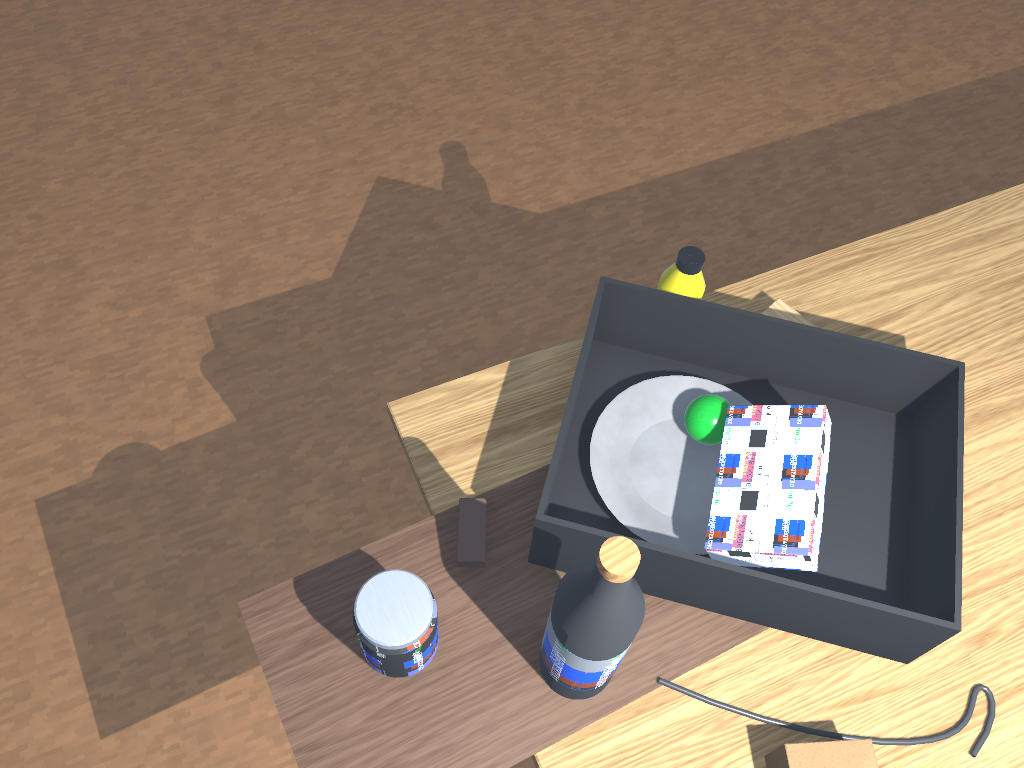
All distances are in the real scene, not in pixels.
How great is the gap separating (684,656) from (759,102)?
1.95 meters

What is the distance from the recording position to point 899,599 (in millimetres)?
984

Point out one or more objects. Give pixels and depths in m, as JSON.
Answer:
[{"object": "block", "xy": [471, 532], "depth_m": 0.983}, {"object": "box", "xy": [770, 487], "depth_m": 0.935}]

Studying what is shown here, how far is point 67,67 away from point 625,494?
2169 millimetres

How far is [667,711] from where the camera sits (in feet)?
3.01

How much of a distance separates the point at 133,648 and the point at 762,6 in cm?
236.4

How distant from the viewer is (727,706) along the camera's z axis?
3.008 feet

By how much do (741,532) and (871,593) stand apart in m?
0.18

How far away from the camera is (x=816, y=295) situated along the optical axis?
118.8 centimetres

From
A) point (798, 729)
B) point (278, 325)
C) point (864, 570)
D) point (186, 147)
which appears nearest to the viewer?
point (798, 729)

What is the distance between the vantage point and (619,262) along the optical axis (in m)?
2.22

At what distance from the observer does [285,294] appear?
2.13m

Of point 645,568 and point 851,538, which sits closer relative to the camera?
point 645,568

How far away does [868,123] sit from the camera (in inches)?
98.45

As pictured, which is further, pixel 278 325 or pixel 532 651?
pixel 278 325

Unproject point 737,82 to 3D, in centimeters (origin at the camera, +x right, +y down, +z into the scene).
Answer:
(61.8, -82.6, 255.9)

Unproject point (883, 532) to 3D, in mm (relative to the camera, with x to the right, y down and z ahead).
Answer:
(407, 162, 1022)

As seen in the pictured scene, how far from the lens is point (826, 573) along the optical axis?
99.5 cm
